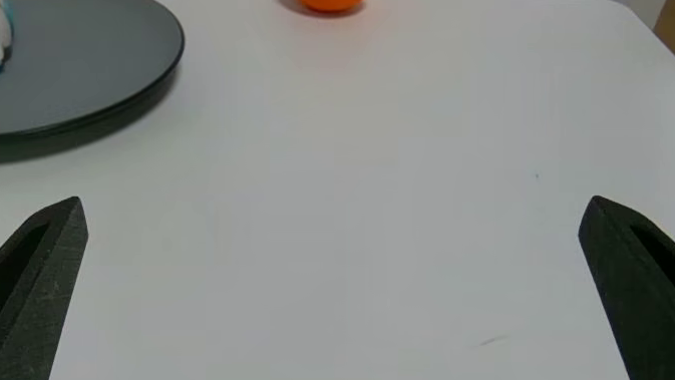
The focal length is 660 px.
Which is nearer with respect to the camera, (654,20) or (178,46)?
(178,46)

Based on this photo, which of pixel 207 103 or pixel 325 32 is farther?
pixel 325 32

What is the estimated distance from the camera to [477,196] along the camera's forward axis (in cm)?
36.2

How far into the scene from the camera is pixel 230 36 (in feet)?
1.679

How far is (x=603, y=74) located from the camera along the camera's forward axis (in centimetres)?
51.5

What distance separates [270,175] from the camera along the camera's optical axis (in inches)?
14.02

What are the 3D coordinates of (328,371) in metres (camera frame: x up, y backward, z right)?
(-0.069, -0.244, -0.004)

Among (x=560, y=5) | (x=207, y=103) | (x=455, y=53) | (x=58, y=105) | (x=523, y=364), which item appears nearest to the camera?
(x=523, y=364)

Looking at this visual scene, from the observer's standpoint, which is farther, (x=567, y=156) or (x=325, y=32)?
(x=325, y=32)

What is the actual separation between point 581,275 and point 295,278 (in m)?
0.134

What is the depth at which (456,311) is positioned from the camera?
0.282 metres

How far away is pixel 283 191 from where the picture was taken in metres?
0.346

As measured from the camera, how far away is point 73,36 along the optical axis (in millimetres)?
457

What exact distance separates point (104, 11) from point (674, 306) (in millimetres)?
466

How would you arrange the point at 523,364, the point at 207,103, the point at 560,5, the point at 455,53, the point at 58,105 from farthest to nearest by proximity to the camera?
1. the point at 560,5
2. the point at 455,53
3. the point at 207,103
4. the point at 58,105
5. the point at 523,364

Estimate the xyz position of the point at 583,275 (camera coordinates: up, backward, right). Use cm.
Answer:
(-4.0, -31.4, 11.4)

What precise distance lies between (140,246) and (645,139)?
321mm

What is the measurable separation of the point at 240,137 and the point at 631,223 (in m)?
0.294

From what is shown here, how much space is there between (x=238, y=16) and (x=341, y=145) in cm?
21.4

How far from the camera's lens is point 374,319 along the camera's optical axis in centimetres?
27.2

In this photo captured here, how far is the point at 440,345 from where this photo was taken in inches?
10.40

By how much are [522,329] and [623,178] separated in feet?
0.514

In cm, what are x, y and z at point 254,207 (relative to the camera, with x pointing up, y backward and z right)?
(-0.9, -33.1, -4.3)
